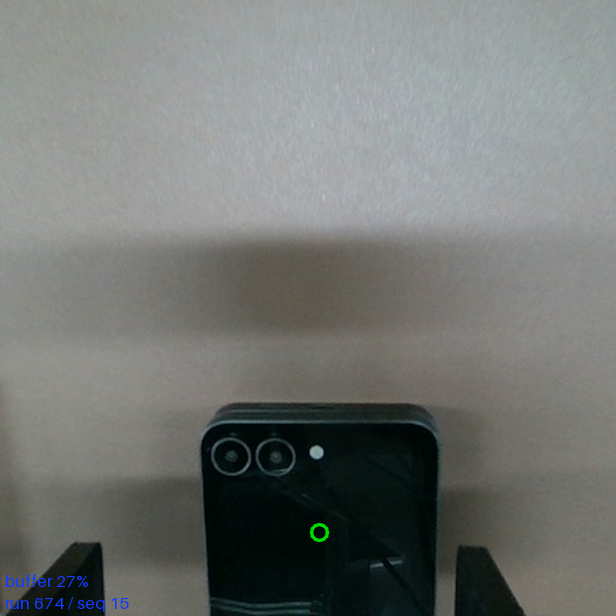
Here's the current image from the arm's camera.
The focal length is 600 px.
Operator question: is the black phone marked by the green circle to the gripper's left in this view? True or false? false
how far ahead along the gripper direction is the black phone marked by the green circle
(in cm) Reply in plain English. Only counting the approach direction, the black phone marked by the green circle is forward of the fingertip plane by 1.1 centimeters.
